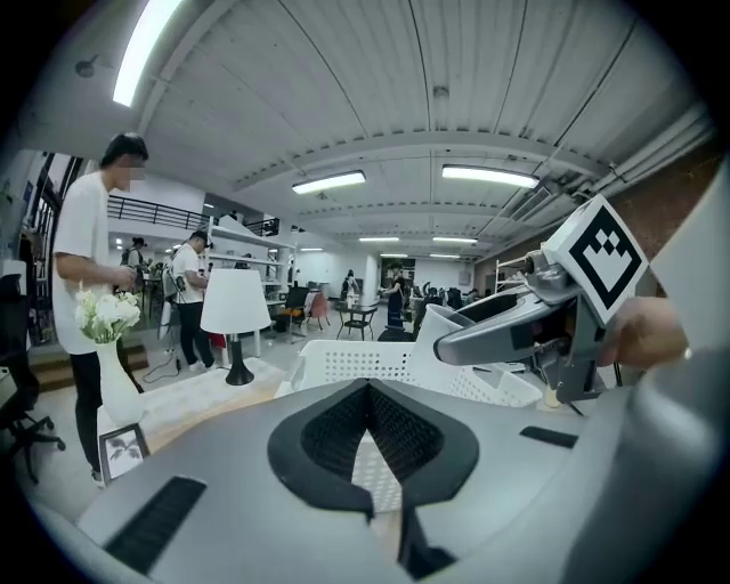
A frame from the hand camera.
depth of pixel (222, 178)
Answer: Approx. 7 feet
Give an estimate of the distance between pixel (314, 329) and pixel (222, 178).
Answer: Approx. 12 feet
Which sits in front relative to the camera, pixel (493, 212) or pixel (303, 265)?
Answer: Pixel (493, 212)
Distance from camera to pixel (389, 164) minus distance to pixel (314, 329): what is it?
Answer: Approx. -5 feet
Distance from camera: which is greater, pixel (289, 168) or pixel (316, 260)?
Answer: Pixel (316, 260)
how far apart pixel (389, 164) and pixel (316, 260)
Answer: Approx. 11 feet
